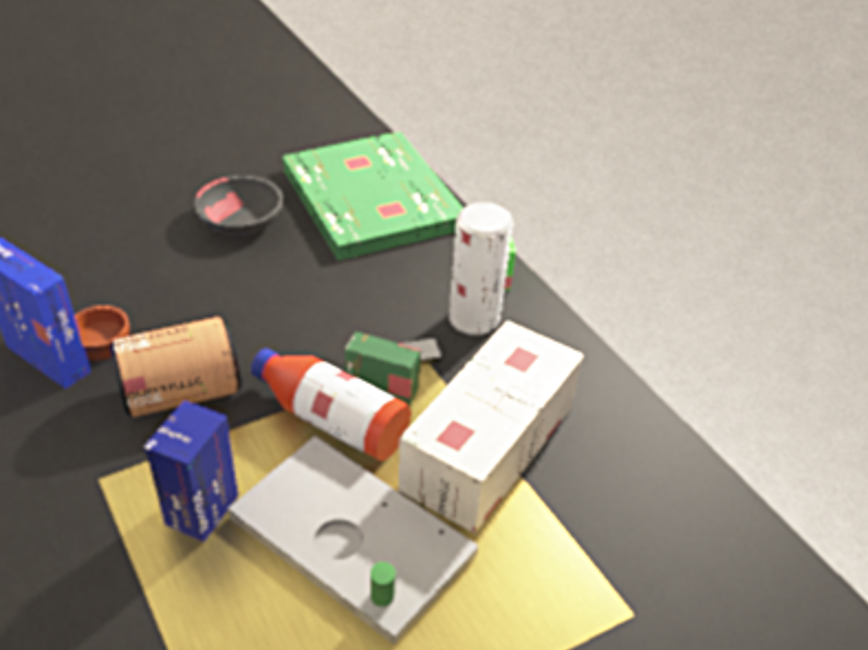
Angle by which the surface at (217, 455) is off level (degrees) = 90
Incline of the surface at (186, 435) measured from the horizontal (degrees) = 0
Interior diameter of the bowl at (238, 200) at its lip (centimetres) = 9.5
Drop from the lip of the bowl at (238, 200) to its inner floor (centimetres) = 2.8
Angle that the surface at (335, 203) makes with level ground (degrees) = 0
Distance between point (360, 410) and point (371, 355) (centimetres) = 7.2
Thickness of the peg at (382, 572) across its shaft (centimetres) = 2.0
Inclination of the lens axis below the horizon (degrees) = 42
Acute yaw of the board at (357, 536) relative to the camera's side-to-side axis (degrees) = 38
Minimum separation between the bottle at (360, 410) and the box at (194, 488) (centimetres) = 9.3
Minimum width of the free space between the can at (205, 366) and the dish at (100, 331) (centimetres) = 3.6
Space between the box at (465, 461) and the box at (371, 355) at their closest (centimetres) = 5.0
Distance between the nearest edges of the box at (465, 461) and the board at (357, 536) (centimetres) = 0.9
